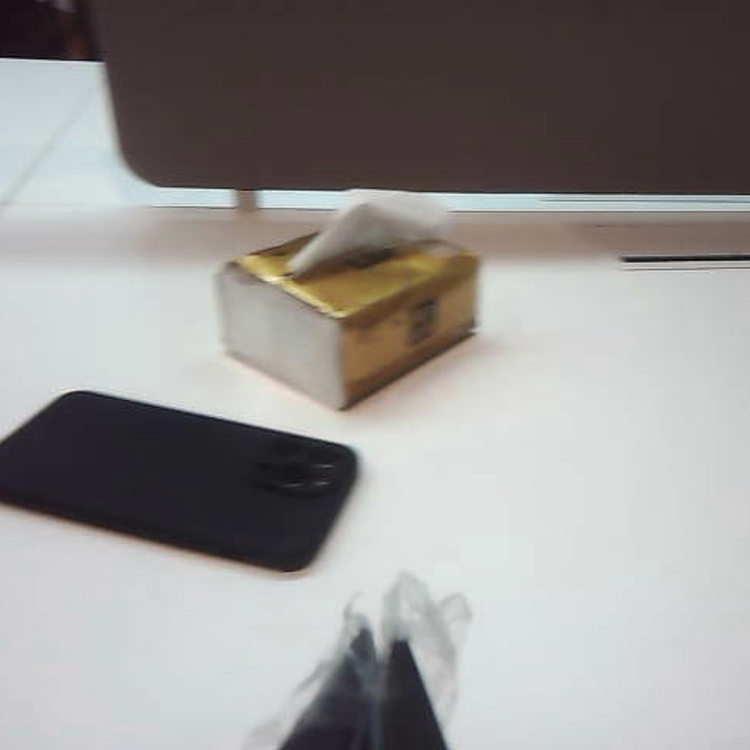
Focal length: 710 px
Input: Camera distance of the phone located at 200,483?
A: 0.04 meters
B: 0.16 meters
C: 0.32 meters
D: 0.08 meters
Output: C: 0.32 meters
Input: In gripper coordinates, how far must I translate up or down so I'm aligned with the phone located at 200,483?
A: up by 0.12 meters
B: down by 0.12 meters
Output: B: down by 0.12 meters
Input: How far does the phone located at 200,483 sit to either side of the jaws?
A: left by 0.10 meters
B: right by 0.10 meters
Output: A: left by 0.10 meters
